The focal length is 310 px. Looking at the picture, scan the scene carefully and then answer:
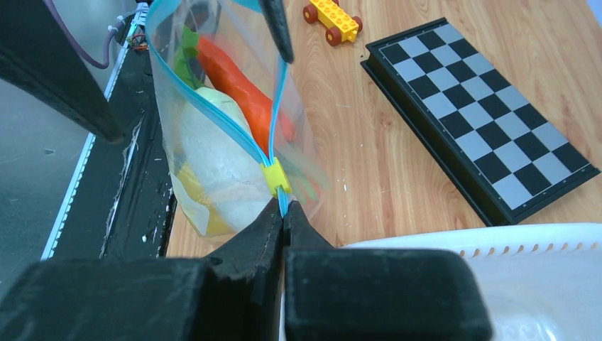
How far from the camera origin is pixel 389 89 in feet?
1.515

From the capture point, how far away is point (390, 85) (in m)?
0.454

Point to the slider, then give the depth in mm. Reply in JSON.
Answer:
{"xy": [275, 176], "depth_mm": 119}

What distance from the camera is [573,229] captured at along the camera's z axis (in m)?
0.231

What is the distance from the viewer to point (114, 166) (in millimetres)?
392

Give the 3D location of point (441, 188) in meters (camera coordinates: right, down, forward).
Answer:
(0.192, 0.026, 0.406)

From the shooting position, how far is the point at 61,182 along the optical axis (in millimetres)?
379

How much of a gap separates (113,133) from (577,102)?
64.1 cm

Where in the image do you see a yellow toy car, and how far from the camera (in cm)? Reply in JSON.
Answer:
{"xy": [332, 15], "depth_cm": 49.9}

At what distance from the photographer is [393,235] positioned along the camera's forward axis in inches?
14.77

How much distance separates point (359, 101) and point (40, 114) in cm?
45.4

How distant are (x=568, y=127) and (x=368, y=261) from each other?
23.45 inches

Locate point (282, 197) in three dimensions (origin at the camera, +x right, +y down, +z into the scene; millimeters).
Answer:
(-6, 11, 118)

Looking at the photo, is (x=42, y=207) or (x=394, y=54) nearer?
(x=42, y=207)

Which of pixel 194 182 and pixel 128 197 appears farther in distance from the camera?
pixel 128 197

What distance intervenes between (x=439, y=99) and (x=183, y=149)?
0.369m

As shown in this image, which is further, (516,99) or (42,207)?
(516,99)

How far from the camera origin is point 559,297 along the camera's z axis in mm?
302

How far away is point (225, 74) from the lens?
22.1 centimetres
